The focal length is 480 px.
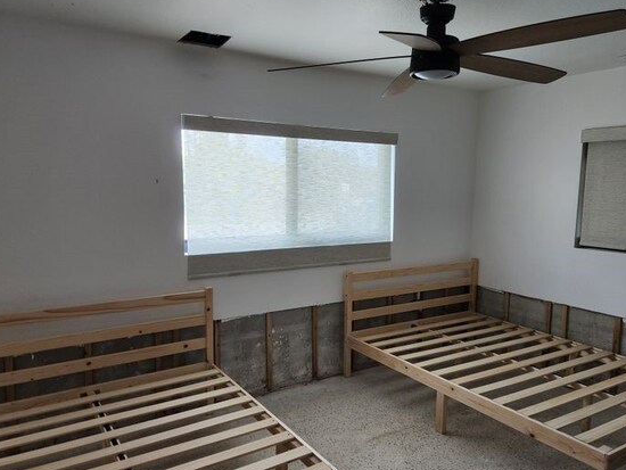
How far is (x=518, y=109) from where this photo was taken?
3804 mm

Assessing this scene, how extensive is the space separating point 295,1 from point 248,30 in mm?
480

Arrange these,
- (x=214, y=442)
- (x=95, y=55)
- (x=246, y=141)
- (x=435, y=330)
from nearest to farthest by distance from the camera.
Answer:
(x=214, y=442) < (x=95, y=55) < (x=246, y=141) < (x=435, y=330)

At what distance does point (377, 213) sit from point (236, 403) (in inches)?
72.5

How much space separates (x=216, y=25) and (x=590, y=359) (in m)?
3.00

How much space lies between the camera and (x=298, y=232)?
334 centimetres

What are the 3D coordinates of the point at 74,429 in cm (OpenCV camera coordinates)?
(-107, 87, 218)

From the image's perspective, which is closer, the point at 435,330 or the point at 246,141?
the point at 246,141

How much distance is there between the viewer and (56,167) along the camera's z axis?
2.54 meters

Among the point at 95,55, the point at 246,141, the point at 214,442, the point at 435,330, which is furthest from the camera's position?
the point at 435,330

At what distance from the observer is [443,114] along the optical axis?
395cm

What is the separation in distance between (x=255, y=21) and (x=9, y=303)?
1885mm

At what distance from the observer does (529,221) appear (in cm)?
377

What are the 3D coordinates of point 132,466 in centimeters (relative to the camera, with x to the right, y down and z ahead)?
(-73, 93, 196)

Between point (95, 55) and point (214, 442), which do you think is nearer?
point (214, 442)

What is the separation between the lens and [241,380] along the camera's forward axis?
126 inches

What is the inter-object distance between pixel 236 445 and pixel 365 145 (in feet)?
7.21

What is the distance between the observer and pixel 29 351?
2.42 metres

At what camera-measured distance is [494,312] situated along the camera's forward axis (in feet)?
13.4

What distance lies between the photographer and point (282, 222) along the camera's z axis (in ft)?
10.7

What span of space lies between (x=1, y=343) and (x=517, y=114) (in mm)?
3772

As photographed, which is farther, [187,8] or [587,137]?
[587,137]

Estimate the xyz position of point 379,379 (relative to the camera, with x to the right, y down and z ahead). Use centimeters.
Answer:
(50, 107, 358)
